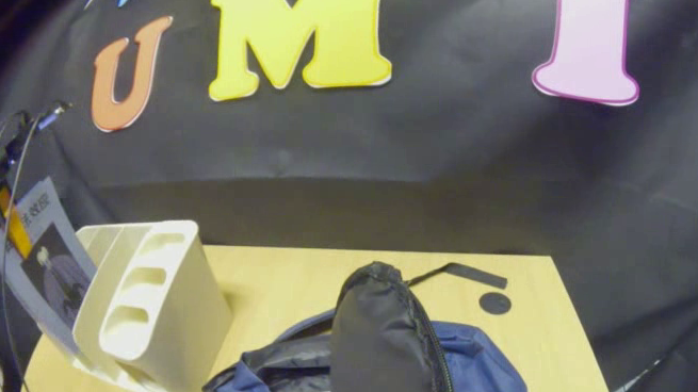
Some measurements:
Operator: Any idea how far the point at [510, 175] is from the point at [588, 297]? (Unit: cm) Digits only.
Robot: 36.1
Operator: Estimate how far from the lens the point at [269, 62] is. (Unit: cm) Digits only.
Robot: 60.2
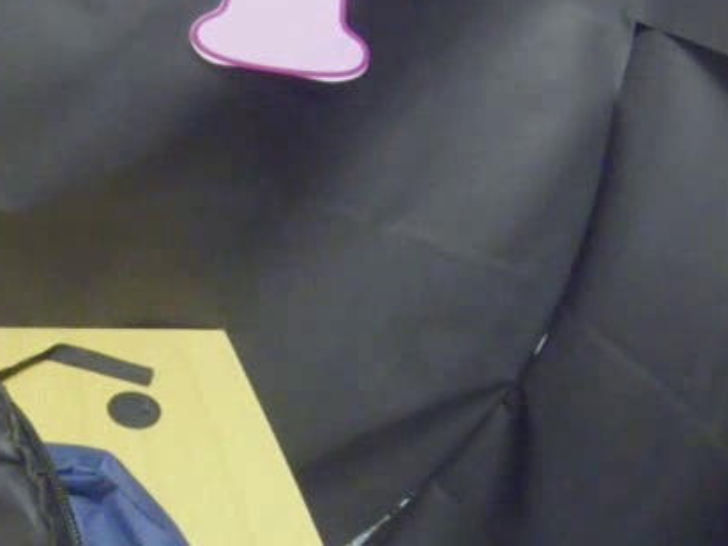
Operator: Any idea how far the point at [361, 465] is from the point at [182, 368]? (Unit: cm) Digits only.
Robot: 38.1
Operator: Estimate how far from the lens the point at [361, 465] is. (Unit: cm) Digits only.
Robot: 88.5
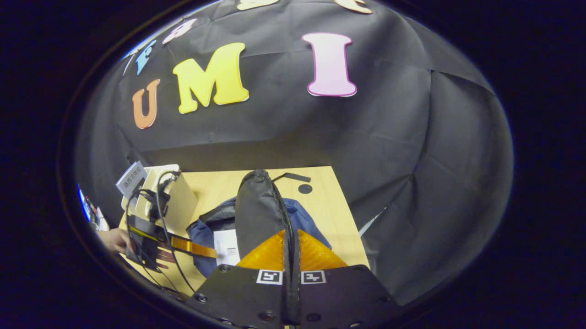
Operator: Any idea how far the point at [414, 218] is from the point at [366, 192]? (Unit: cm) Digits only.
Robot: 33.1
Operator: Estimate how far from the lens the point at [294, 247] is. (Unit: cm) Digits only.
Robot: 10.6
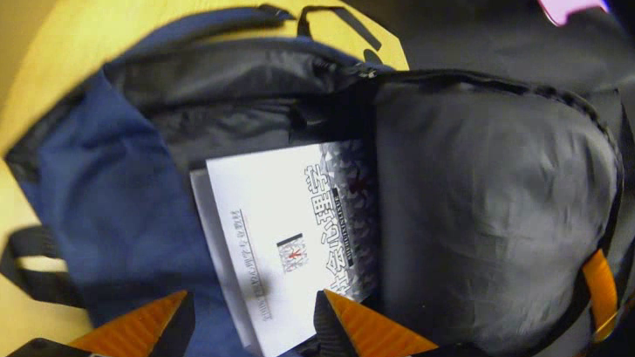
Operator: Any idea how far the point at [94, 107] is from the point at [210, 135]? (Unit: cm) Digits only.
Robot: 8.8
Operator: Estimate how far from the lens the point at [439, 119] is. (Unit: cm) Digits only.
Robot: 16.1
